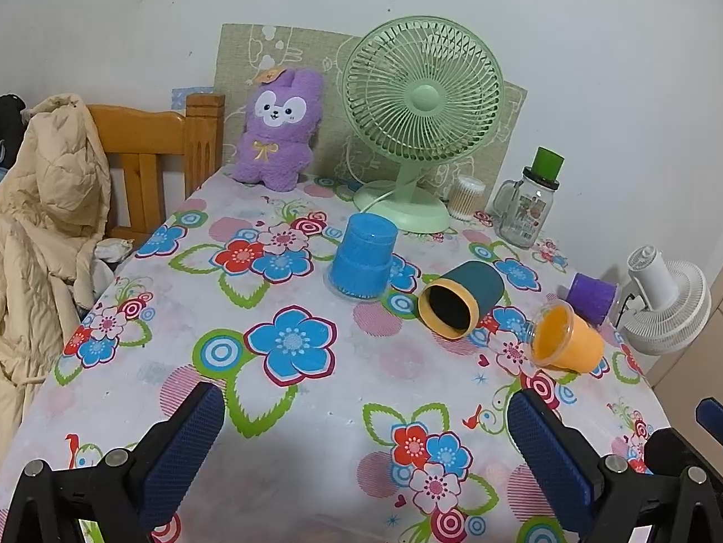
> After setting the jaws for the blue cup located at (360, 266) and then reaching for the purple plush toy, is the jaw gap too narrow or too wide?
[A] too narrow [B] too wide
A
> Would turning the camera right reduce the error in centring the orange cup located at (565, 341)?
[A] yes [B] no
A
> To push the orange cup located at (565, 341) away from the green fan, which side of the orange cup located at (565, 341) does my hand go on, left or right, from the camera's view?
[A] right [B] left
B
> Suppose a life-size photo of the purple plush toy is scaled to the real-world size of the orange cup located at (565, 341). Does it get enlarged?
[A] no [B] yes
A
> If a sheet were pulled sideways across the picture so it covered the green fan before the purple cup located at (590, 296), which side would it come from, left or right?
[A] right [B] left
B
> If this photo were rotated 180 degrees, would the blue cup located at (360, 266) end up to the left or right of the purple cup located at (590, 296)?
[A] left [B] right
B
